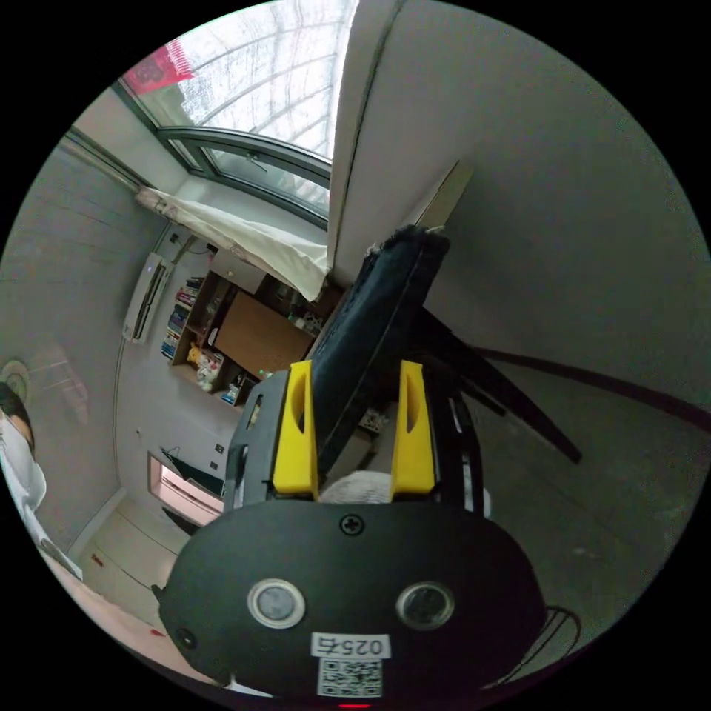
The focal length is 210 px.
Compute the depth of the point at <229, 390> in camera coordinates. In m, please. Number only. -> 1.67
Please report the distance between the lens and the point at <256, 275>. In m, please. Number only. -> 1.40
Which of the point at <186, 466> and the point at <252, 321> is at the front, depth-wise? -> point at <252, 321>
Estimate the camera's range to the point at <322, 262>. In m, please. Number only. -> 1.09
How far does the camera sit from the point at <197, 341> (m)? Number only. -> 1.58
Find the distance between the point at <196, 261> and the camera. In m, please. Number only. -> 1.47
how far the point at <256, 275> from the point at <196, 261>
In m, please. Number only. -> 0.79
